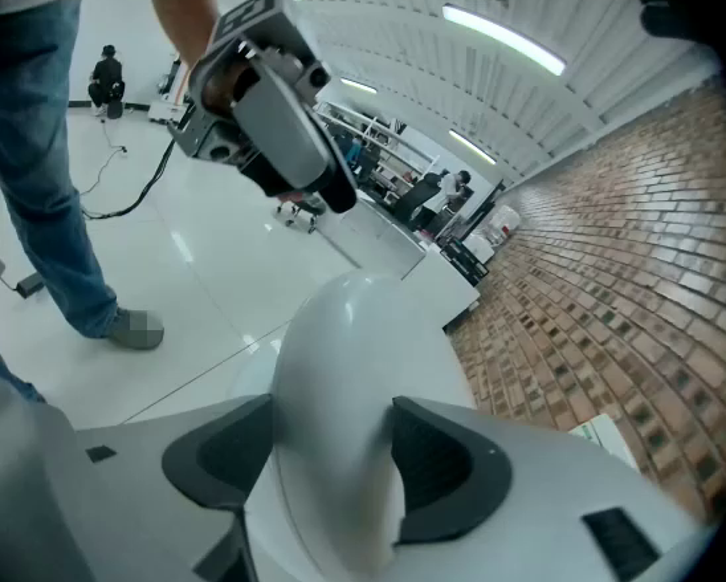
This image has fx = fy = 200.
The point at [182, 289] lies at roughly 0.56 m from the camera.
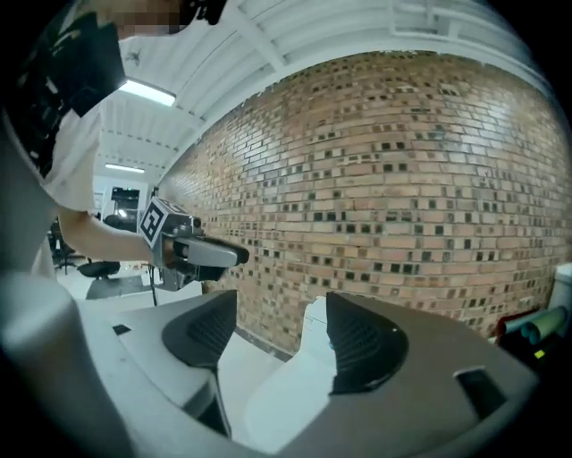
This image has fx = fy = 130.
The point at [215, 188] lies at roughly 1.33 m from the camera.
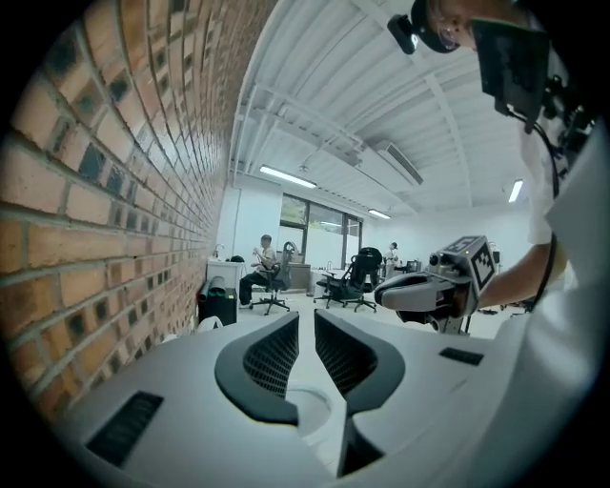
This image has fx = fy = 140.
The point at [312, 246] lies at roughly 4.35 m from the camera.
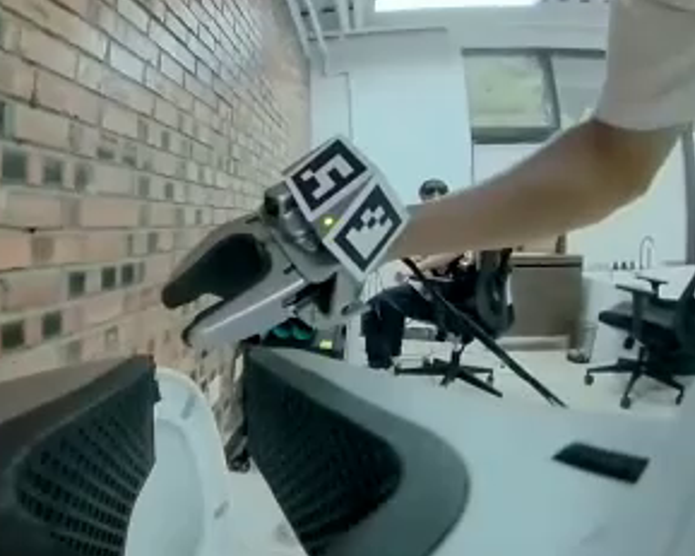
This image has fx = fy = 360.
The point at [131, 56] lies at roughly 0.53 m from the camera.
